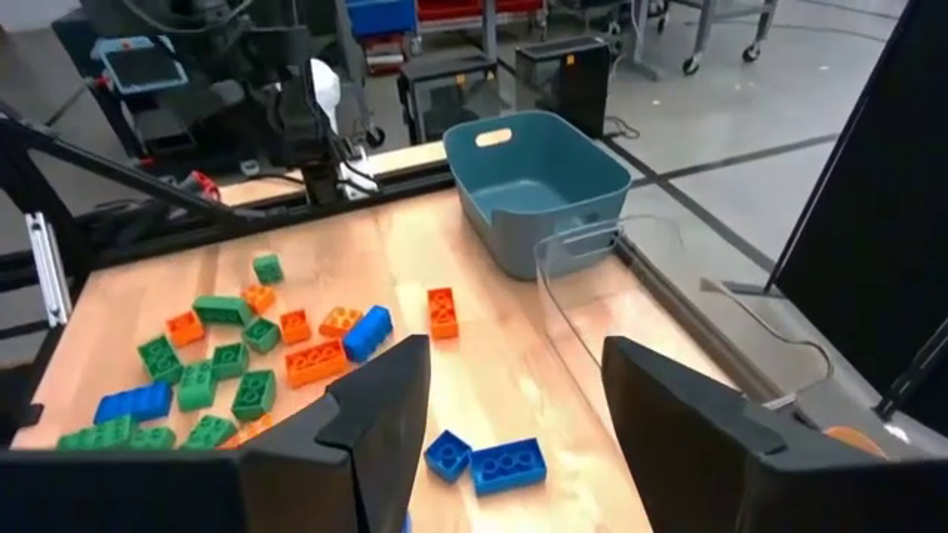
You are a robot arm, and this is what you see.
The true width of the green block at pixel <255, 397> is 4 cm.
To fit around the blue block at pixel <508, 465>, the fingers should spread 4 cm.
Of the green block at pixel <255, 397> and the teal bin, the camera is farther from the teal bin.
